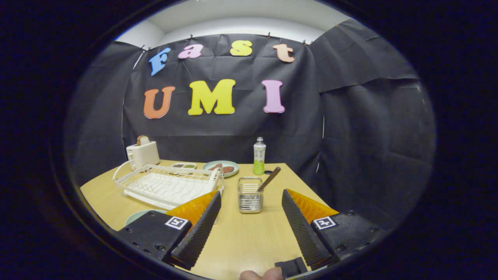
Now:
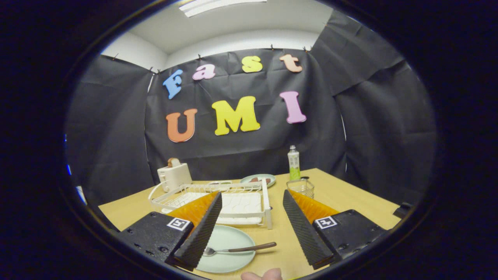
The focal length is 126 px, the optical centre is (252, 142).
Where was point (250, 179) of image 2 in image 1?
[214, 165]
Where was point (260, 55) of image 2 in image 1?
[252, 41]
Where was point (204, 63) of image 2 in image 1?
[194, 43]
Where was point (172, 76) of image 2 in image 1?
[159, 53]
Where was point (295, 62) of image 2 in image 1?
[289, 52]
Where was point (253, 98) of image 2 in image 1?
[232, 82]
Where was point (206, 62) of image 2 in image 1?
[196, 42]
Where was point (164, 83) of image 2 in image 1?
[150, 60]
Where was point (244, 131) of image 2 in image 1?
[218, 114]
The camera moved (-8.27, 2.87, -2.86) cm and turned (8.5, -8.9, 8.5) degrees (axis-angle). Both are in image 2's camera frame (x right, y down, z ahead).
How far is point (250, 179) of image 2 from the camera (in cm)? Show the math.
Same point in image 1: (214, 165)
Lens distortion: too large to triangulate
Depth: about 75.5 cm
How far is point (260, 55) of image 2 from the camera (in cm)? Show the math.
Same point in image 1: (252, 41)
Lens distortion: too large to triangulate
Depth: about 100.6 cm
